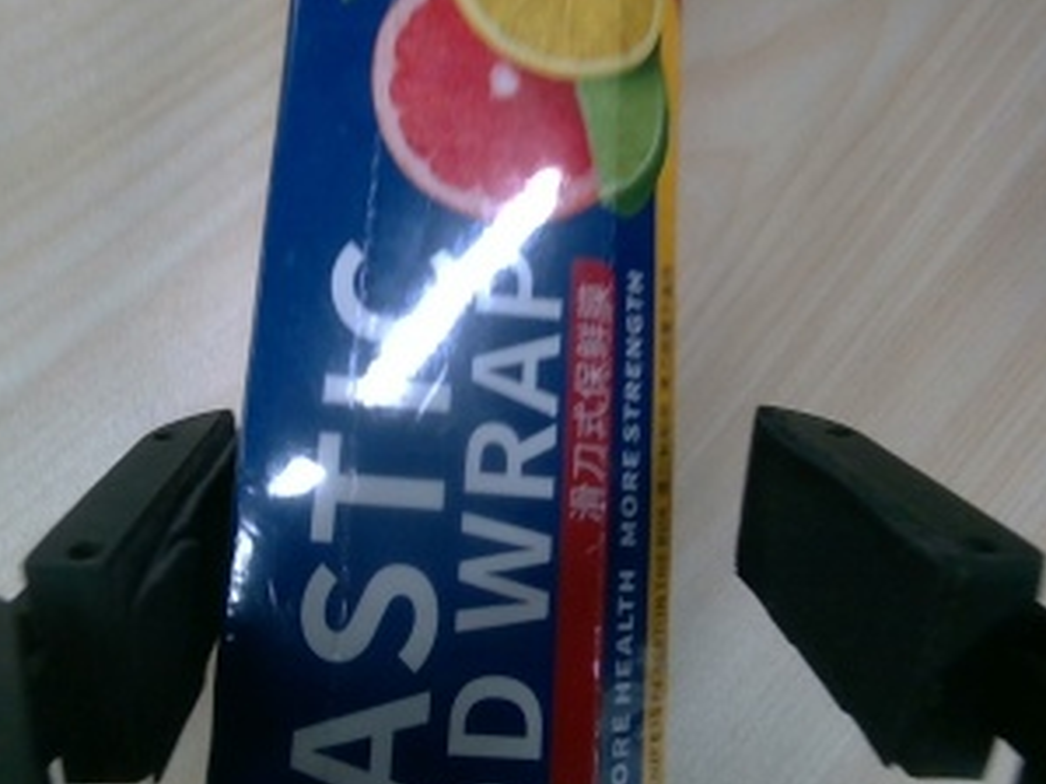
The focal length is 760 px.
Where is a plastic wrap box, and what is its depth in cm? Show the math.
Location: (467, 425)
Edges: (247, 391), (668, 430)
Size in the image = √((668 − 247)² + (430 − 391)²) = 423 px
Actual size ≈ 4.7 cm
Depth = focal length × actual size ÷ size in the image = 760 × 4.7 ÷ 423 = 8.4 cm
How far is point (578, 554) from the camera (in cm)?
8.1
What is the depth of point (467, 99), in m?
0.087
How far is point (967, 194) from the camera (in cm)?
16.7
